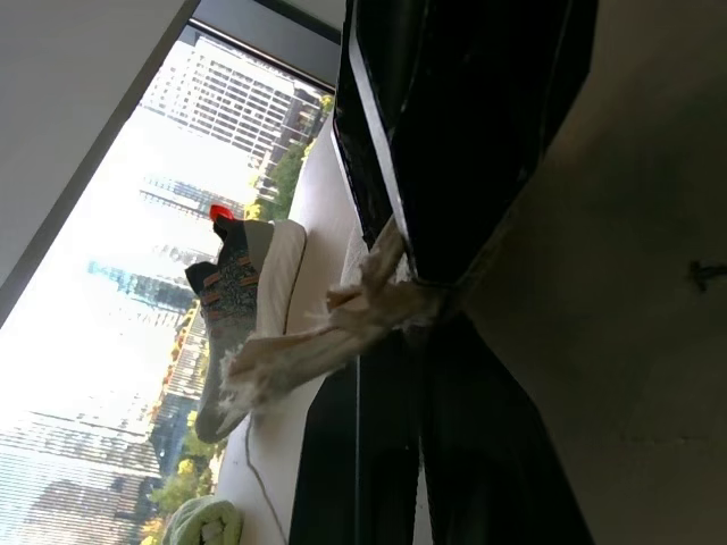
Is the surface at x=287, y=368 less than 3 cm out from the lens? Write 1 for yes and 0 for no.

0

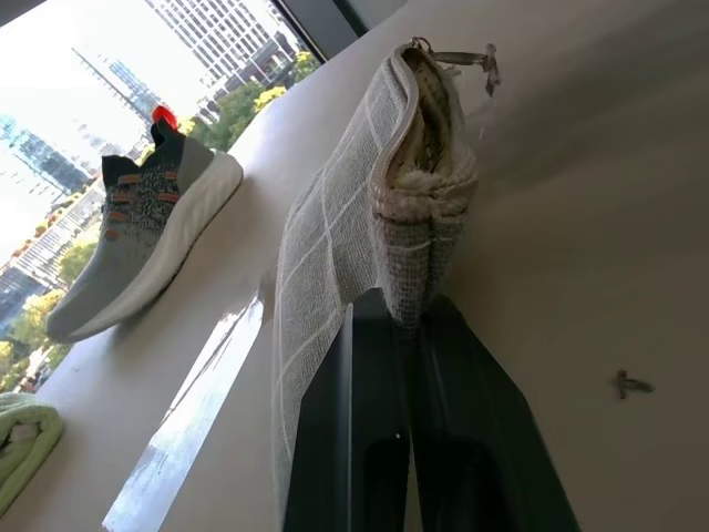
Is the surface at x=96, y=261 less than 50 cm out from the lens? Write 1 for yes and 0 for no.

1

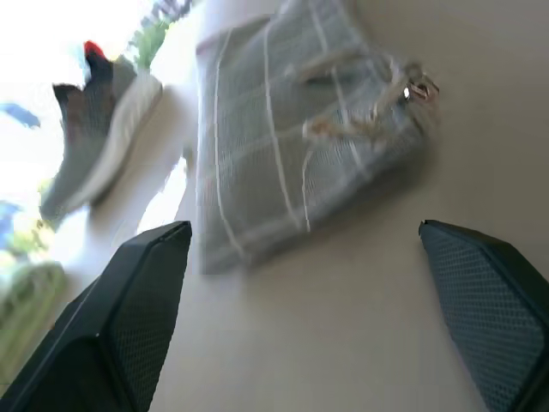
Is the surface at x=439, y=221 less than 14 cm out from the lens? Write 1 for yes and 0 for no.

1

